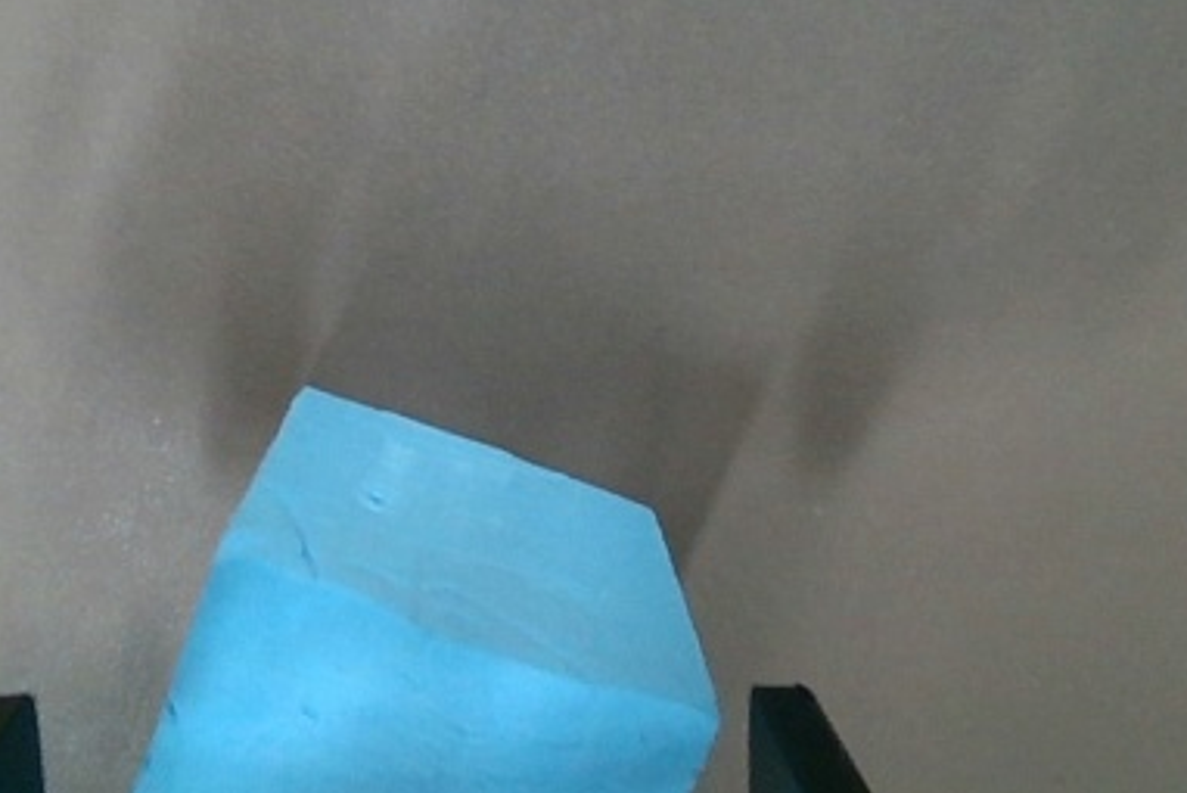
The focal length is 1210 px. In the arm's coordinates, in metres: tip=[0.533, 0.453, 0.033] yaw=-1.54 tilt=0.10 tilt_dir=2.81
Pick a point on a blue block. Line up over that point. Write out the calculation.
Blue block: pixel (439, 657)
Going straight down, the gripper lands at: (397, 710)
Offset right in the picture ≈ 0.008 m
Offset up in the picture ≈ 0.026 m
Picture right, in the arm's axes = (cos(yaw), sin(yaw)) = (cos(-1.54), sin(-1.54)) = (0.031, -1.000)
Picture up, in the arm's axes = (-sin(yaw), cos(yaw)) = (1.000, 0.031)
Move = offset right × picture right + offset up × picture up = 0.008 × (0.031, -1.000) + 0.026 × (1.000, 0.031) = (0.026, -0.007) m
Goal = tip + move = (0.533, 0.453) + (0.026, -0.007) = (0.559, 0.446) m
Length of the move = √(0.026² + (-0.007)²) = 0.027 m
Lined up already (within 0.02 m)? 0.027 ≥ 0.02, so no
